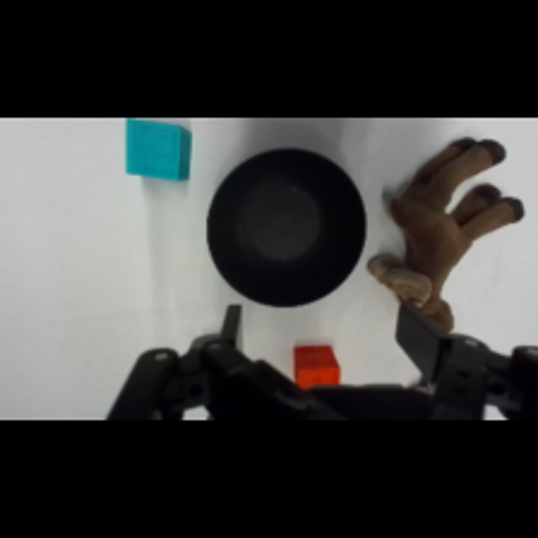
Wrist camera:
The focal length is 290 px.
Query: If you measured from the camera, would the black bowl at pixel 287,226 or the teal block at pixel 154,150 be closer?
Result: the teal block
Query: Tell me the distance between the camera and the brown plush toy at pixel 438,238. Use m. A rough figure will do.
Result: approx. 0.34 m
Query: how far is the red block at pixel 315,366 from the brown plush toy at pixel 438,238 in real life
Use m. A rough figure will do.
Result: approx. 0.22 m
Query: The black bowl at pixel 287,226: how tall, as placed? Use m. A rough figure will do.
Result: approx. 0.06 m
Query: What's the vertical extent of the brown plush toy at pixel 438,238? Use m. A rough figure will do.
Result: approx. 0.07 m
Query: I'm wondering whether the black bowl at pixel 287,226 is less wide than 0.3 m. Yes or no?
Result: yes
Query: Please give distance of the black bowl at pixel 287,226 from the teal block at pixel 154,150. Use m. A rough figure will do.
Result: approx. 0.18 m
